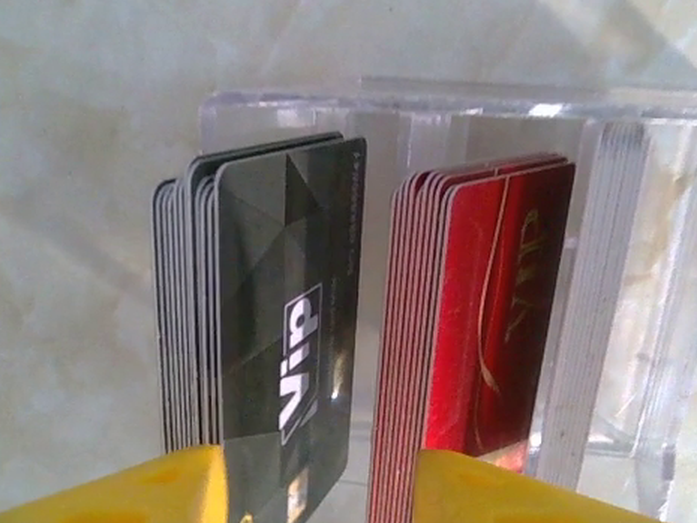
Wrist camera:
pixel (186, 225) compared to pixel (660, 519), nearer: pixel (186, 225)
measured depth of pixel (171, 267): 0.09 metres
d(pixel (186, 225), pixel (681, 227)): 0.14 metres
